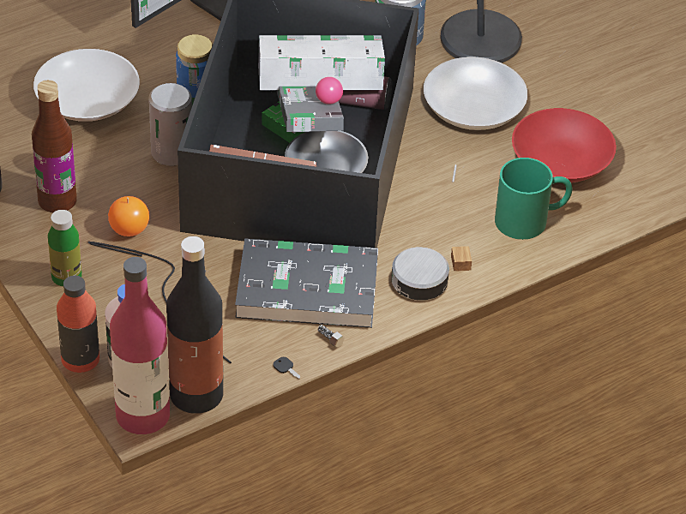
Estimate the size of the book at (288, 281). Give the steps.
True size ≈ 20.0 cm
Opposite edges: (239, 278), (374, 288)
Size in the image = √((374 - 239)² + (288 - 278)²) = 135 px
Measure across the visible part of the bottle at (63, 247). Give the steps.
True size ≈ 4.3 cm
Opposite edges: (49, 248), (79, 246)
Size in the image = √((79 - 49)² + (248 - 246)²) = 30 px
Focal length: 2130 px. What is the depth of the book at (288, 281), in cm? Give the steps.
Distance from the camera = focal length · true size / size in the image = 2130 · 20.0 / 135 = 315.6 cm
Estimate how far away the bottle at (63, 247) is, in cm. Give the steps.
Distance from the camera = focal length · true size / size in the image = 2130 · 4.3 / 30 = 305.3 cm
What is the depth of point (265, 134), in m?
3.401
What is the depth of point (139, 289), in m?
2.792
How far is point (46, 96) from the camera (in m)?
3.116
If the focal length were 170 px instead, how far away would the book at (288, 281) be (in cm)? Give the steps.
Distance from the camera = focal length · true size / size in the image = 170 · 20.0 / 135 = 25.2 cm
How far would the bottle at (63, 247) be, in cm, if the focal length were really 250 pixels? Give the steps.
Distance from the camera = focal length · true size / size in the image = 250 · 4.3 / 30 = 35.8 cm
